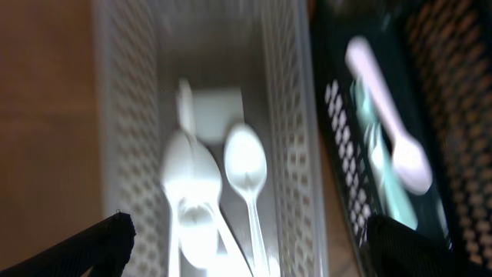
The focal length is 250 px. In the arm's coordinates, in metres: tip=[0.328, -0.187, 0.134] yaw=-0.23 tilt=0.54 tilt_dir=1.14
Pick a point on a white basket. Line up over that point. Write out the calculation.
White basket: at (289, 115)
Going straight down, the gripper lands at: (229, 185)
Offset right in the picture ≈ 0.058 m
Offset up in the picture ≈ 0.067 m
Picture right, in the arm's axes = (cos(yaw), sin(yaw)) = (cos(-0.23), sin(-0.23)) = (0.974, -0.228)
Picture up, in the arm's axes = (-sin(yaw), cos(yaw)) = (0.228, 0.974)
Move = offset right × picture right + offset up × picture up = 0.058 × (0.974, -0.228) + 0.067 × (0.228, 0.974) = (0.072, 0.052) m
Goal = tip + move = (0.328, -0.187) + (0.072, 0.052) = (0.400, -0.135) m
Length of the move = √(0.072² + 0.052²) = 0.089 m
Lined up before moving (within 0.02 m)? 0.089 ≥ 0.02, so no
